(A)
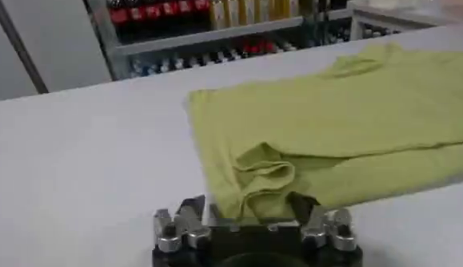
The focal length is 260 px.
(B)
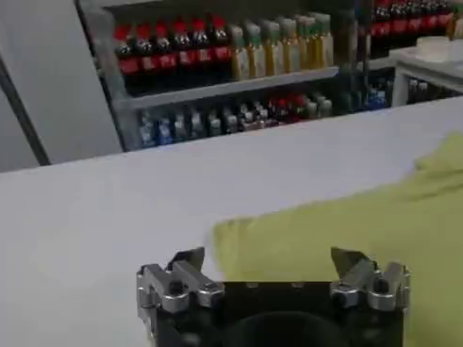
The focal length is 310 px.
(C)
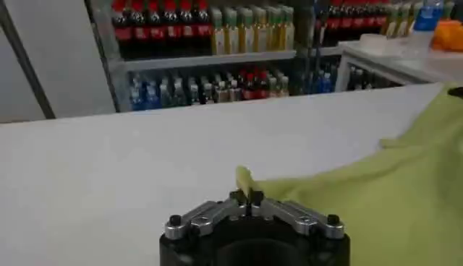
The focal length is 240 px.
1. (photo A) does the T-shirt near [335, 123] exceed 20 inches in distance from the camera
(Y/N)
N.
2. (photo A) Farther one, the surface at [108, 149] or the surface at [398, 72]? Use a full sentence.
Given the surface at [108, 149] and the surface at [398, 72], the farther one from the lens is the surface at [398, 72].
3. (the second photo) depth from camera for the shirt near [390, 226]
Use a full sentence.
The depth of the shirt near [390, 226] is 12.6 inches.
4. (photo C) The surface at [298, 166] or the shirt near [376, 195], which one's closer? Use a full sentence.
Looking at the shirt near [376, 195] and the surface at [298, 166], what sits nearer the lens is the shirt near [376, 195].
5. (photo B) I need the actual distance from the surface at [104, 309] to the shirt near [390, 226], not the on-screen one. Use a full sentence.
Measured in 3D, the distance from the surface at [104, 309] to the shirt near [390, 226] is 11.6 inches.
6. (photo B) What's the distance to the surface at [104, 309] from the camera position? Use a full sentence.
The z-distance from the camera to the surface at [104, 309] is 11.3 inches.
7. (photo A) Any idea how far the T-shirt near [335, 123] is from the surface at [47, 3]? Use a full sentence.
The T-shirt near [335, 123] and the surface at [47, 3] sit about 73.1 inches from each other.
